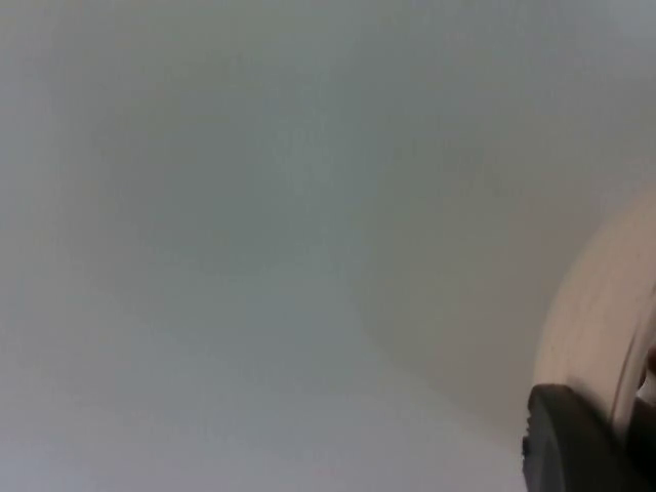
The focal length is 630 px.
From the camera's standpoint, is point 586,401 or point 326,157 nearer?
point 586,401

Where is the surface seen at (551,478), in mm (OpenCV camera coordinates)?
(36, 36, 103)

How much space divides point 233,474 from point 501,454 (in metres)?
0.09

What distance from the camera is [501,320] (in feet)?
0.69

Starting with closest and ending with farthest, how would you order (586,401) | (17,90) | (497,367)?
(586,401) → (17,90) → (497,367)

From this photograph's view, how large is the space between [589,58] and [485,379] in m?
0.11

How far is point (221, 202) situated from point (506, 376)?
110mm

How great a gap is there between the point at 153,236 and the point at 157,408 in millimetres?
54

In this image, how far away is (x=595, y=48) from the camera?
20.6 centimetres

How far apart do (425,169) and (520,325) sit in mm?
61

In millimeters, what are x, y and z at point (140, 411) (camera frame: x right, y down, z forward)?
(-60, 48, 198)

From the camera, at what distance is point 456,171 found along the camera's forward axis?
204 millimetres

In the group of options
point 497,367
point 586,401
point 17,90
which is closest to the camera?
point 586,401

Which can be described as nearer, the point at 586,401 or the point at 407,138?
the point at 586,401

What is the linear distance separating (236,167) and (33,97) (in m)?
0.06

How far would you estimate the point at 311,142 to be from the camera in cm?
19.7

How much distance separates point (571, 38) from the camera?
0.671 feet

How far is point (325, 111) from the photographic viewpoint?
0.20m

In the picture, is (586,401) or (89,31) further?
(89,31)

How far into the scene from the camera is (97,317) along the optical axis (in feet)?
0.64

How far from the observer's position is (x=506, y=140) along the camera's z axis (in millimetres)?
205

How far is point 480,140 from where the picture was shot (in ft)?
0.67

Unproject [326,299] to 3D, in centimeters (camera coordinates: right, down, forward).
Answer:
(-0.2, 1.4, 20.2)
